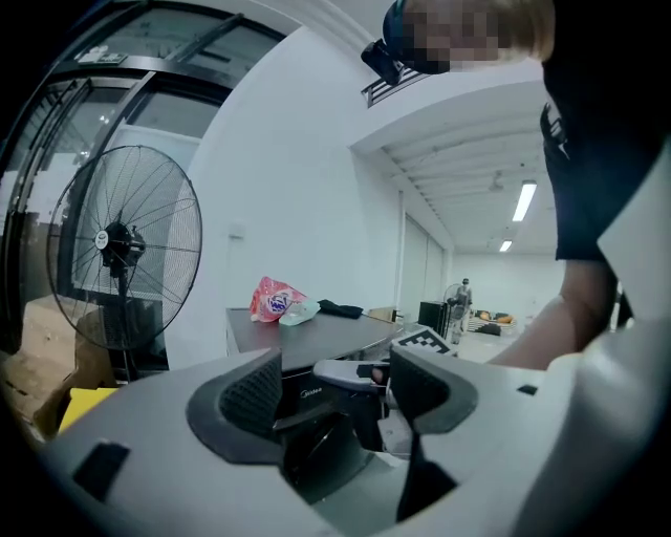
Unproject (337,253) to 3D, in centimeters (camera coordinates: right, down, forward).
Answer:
(0.0, -14.3, 143.9)

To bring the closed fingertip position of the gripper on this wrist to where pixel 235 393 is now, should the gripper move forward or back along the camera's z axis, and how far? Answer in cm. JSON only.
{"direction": "back", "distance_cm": 6.5}

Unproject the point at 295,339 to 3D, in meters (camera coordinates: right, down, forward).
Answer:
(-0.120, 0.202, 0.423)

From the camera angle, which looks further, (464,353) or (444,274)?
(444,274)

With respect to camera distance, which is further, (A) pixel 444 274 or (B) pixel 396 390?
(A) pixel 444 274

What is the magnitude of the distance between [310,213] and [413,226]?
8.444ft

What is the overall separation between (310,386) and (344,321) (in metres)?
0.394

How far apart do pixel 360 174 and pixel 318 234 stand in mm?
970

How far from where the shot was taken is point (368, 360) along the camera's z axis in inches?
16.63

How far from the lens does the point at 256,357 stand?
0.223 ft

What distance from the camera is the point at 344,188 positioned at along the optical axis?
4.870ft

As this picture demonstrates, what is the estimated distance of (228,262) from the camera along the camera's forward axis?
0.845m

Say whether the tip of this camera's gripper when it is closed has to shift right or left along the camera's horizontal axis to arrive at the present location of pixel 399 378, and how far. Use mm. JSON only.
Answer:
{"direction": "right", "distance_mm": 27}

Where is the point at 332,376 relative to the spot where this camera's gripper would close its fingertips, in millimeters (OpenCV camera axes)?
(-13, 80, 64)

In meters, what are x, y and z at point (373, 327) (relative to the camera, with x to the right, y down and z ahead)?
(0.146, 0.234, 0.597)

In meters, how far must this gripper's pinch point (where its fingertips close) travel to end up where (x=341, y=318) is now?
0.613

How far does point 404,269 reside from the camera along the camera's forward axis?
2.685 metres

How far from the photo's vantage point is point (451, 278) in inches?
180.47

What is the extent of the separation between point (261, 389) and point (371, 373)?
155 mm

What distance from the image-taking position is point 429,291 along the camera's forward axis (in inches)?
153.73

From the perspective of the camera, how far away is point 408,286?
9.411ft

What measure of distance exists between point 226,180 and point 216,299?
0.736 m

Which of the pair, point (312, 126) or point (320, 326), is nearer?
point (320, 326)

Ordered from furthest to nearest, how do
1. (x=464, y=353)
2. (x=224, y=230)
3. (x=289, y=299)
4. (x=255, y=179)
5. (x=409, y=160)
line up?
(x=464, y=353) > (x=409, y=160) > (x=255, y=179) > (x=224, y=230) > (x=289, y=299)

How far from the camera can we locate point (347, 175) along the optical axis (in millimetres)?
1514

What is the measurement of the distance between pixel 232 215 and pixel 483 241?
6.050 metres

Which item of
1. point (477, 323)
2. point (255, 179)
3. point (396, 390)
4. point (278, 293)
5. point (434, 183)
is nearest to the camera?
point (396, 390)
